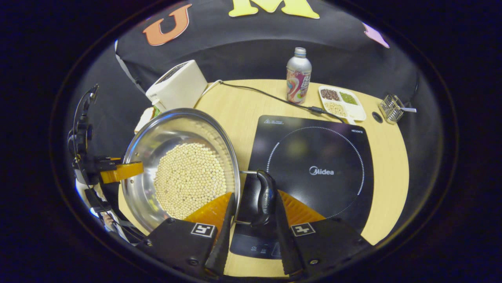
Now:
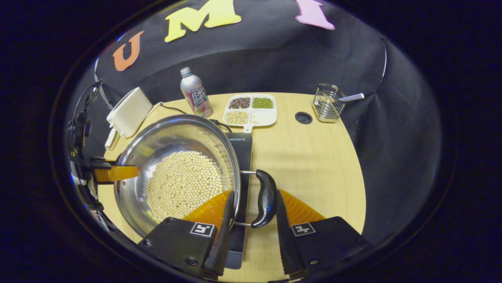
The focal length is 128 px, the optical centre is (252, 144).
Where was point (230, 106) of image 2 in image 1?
[323, 96]
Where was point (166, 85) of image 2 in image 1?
[225, 62]
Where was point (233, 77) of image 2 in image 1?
hidden
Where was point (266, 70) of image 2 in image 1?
[339, 67]
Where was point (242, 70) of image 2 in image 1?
[319, 63]
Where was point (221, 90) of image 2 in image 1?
hidden
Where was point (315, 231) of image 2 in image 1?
on the gripper
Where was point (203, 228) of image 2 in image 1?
on the gripper
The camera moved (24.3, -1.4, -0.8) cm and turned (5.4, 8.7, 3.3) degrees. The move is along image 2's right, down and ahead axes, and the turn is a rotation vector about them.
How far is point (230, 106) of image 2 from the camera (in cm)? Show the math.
Same point in image 1: (323, 96)
Lens distortion: too large to triangulate
Depth by eye ~ 40.7 cm
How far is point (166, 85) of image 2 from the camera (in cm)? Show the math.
Same point in image 1: (225, 62)
Lens distortion: too large to triangulate
Depth by eye ~ 48.8 cm
